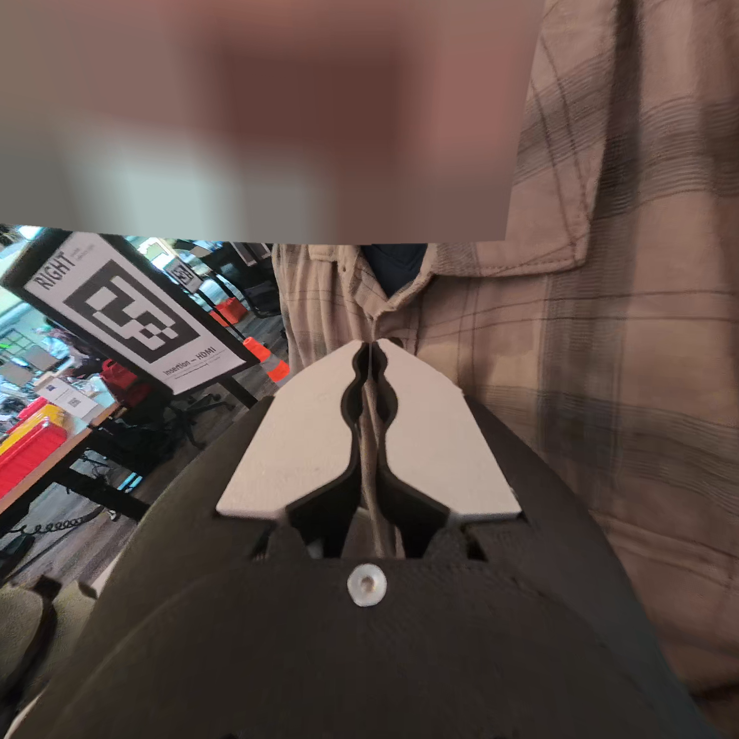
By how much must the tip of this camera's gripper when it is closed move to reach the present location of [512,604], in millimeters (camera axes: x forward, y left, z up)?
(-96, -21, -46)

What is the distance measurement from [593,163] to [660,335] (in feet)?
0.206

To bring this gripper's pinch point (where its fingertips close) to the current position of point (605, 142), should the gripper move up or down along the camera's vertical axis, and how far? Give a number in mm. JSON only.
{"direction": "up", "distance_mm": 66}

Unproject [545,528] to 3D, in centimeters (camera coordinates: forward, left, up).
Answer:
(6.0, -3.4, -3.1)

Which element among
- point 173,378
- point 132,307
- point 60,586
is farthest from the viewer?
point 173,378

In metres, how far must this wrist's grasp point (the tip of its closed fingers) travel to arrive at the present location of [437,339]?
0.041

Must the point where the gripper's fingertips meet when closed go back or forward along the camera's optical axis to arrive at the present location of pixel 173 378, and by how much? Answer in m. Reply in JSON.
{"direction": "forward", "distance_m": 0.460}

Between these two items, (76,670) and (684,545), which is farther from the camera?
(684,545)

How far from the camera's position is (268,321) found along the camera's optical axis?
12.380 feet

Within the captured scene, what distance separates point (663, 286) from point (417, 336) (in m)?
0.107

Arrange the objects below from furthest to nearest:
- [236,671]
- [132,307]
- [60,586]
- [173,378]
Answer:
[173,378]
[132,307]
[60,586]
[236,671]

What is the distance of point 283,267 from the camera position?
26.8 cm

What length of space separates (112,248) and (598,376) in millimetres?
552

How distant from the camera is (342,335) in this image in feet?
0.816

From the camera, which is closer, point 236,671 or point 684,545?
point 236,671

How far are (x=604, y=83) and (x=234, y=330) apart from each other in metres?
3.528

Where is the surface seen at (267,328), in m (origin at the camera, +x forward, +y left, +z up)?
(3.607, 1.189, 0.472)

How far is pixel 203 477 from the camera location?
0.070 m

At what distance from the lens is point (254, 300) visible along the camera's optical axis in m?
2.693

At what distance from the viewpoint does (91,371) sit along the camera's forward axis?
2450mm

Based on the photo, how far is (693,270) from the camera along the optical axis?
0.292 feet

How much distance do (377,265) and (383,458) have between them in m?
0.156

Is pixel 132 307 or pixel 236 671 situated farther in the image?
pixel 132 307

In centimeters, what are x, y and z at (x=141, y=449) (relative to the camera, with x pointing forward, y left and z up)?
(253.1, 186.5, -65.5)

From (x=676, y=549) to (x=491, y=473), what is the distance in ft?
0.307

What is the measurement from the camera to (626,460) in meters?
0.108

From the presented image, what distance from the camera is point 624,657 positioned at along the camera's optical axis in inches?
1.76
